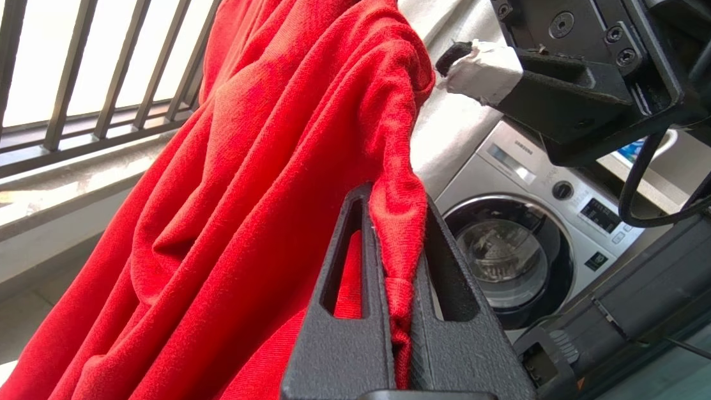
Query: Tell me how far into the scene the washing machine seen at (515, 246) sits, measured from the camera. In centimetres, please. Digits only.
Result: 149.9
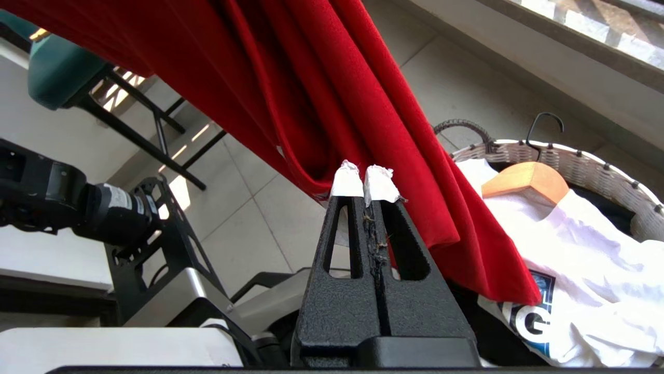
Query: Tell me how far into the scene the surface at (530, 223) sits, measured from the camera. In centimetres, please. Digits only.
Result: 46.8
